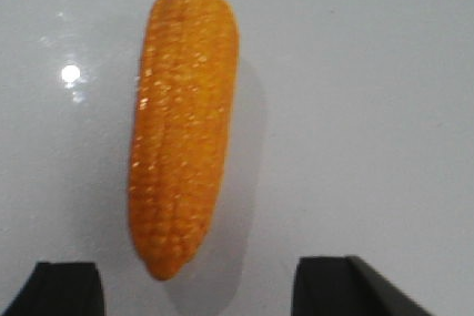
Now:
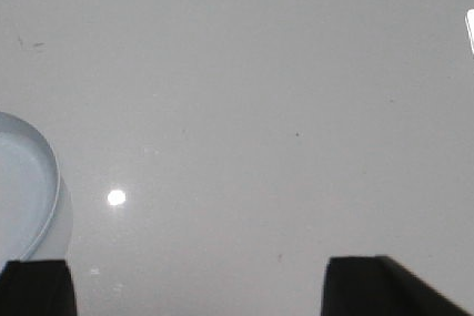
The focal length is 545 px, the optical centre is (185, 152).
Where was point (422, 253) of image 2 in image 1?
[420, 120]
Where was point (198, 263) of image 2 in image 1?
[94, 198]
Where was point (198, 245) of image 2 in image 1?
[90, 170]
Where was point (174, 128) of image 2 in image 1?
out of view
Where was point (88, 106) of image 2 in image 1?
out of view
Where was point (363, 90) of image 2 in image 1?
out of view
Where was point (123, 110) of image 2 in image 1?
out of view
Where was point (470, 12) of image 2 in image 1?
out of view
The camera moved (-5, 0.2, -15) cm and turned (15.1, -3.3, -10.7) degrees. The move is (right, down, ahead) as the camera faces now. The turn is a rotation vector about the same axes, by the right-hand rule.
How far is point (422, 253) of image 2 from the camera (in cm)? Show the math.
Match in image 1: (420, 120)
Lens distortion: small
Without the rotation = (420, 120) rotated by (-15.1, 3.3, 10.7) degrees = (454, 316)
Disparity in y = 316 − 253 = 63 px
Pixels from centre = 316 − 152 = 164 px
Depth = (focal length × move down − pixels from centre × move ahead) ÷ disparity = (545 × 0.2 − 164 × (-15)) ÷ 63 = (109 − (-2460)) ÷ 63 = 2569 ÷ 63 = 40.8 cm
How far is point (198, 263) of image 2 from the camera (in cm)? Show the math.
Match in image 1: (94, 198)
Lens distortion: small
Without the rotation = (94, 198) rotated by (-15.1, 3.3, 10.7) degrees = (101, 331)
Disparity in x = 101 − 198 = -97 px
Pixels from centre = 101 − 185 = -84 px
Depth = (focal length × move right − pixels from centre × move ahead) ÷ disparity = (545 × (-5) − (-84) × (-15)) ÷ (-97) = (-2725 − 1260) ÷ (-97) = -3985 ÷ (-97) = 41.1 cm
